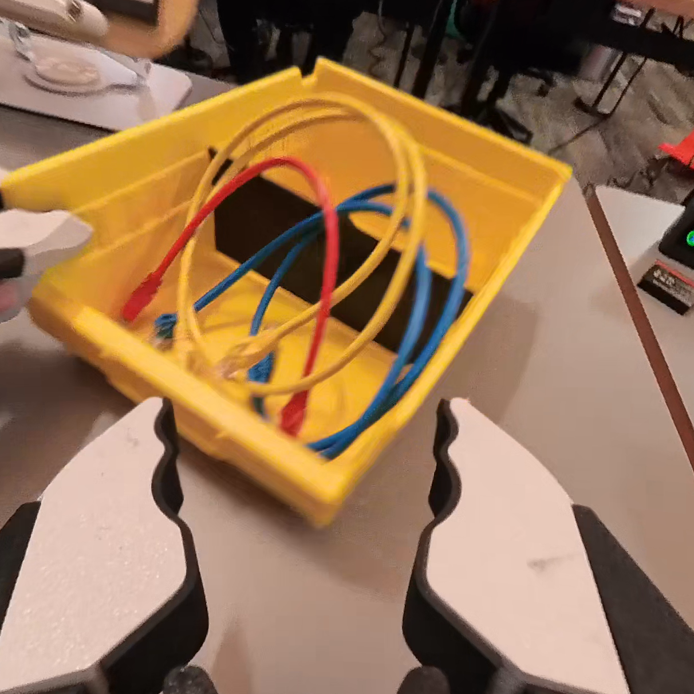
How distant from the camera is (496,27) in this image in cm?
179.7

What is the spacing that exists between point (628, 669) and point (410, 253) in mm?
190

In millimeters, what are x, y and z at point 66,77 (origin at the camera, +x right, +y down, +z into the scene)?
(-289, -268, 501)

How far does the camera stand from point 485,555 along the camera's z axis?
7.5 cm

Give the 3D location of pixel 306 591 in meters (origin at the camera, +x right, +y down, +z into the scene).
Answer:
(-0.020, 0.122, 0.210)

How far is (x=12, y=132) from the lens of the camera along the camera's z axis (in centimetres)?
43.2

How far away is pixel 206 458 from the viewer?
248mm

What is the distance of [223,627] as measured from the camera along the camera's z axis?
0.619 ft

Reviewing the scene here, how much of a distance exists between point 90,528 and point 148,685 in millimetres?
29

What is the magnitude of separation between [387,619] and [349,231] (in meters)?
0.227

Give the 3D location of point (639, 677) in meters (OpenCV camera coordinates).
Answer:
(0.038, 0.043, 0.057)

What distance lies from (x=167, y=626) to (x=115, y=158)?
0.267m

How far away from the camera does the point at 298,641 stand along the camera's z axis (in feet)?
0.633

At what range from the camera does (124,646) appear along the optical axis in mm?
55

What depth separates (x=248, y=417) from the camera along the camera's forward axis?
207mm

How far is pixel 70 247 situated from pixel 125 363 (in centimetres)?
6.4

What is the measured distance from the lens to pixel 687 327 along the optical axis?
0.469 m
